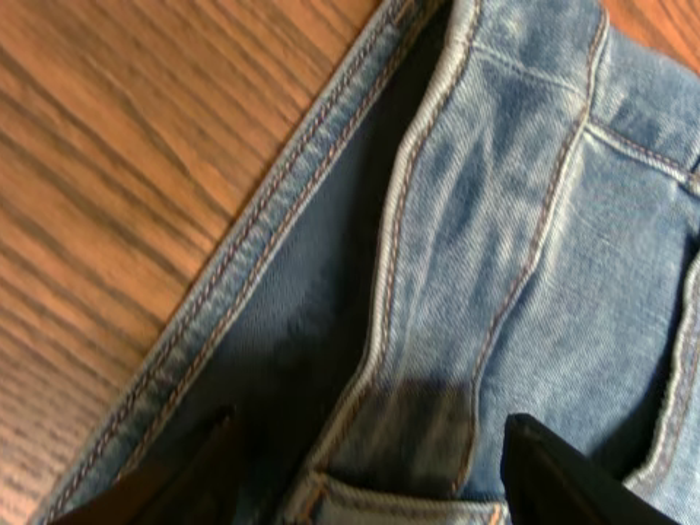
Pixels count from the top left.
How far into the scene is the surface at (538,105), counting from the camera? 10.3 centimeters
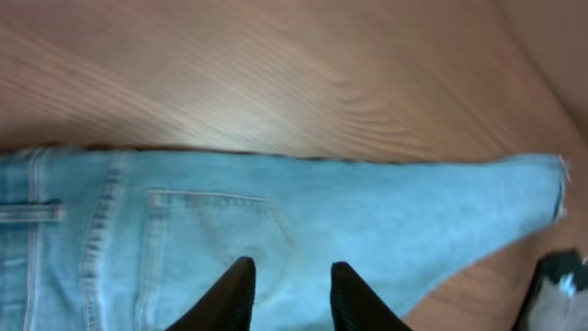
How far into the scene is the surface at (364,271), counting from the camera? 39.5 centimeters
